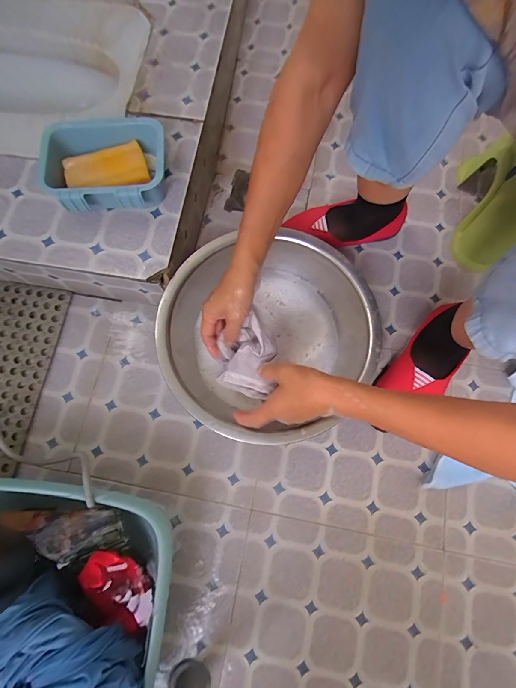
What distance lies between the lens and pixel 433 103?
253mm

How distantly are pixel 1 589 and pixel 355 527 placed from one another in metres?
0.47

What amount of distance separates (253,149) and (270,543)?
0.72 m

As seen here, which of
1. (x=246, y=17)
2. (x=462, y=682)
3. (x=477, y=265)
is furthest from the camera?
(x=246, y=17)

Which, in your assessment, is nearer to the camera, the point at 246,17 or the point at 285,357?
the point at 285,357

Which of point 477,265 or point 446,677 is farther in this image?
point 477,265

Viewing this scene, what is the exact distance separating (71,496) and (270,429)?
262 millimetres

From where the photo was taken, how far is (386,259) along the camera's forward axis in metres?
0.60

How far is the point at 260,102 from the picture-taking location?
25.96 inches

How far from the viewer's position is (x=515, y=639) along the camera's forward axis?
459mm

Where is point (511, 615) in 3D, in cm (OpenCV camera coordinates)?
(37.0, 39.7, 46.6)

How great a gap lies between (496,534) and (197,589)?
465 millimetres

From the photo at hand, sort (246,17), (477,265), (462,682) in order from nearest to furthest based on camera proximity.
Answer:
(462,682) < (477,265) < (246,17)

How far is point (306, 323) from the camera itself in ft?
1.81

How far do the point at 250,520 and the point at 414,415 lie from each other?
1.043 ft

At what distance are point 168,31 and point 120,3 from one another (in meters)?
0.12

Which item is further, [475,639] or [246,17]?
[246,17]

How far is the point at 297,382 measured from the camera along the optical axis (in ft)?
1.23

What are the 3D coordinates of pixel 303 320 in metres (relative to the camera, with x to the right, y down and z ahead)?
(0.078, -0.041, 0.553)

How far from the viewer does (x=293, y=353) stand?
0.54 meters

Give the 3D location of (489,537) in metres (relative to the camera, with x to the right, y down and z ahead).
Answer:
(0.357, 0.298, 0.491)

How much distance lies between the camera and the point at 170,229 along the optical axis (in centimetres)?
48.9

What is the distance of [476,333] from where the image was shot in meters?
0.31
